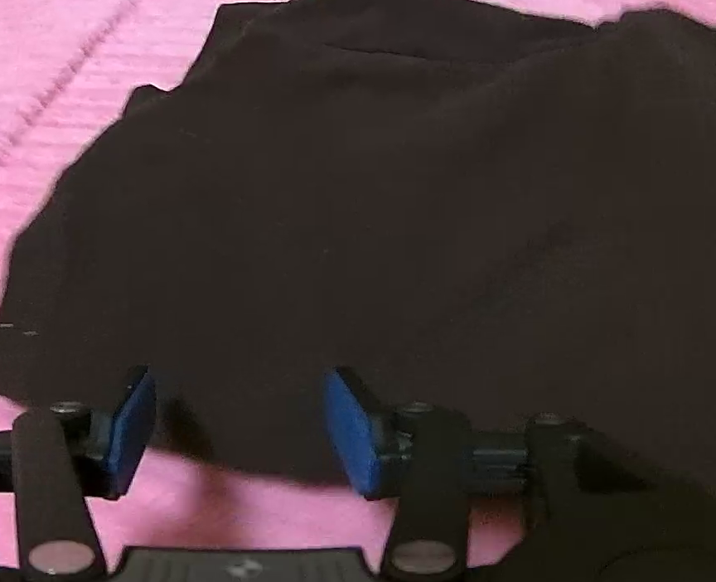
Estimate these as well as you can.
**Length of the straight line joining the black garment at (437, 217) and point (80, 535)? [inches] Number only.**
6.6

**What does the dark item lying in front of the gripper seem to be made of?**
It seems to be made of soft woven fabric.

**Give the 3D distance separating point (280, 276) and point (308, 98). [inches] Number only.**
3.7

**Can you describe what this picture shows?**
A gripper with blue-padded fingers is positioned at the edge of a piece of black cloth, possibly a garment, spread on a pink fabric surface.

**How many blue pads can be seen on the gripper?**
Two blue pads

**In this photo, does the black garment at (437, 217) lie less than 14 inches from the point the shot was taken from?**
yes

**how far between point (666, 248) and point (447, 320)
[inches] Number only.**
3.4

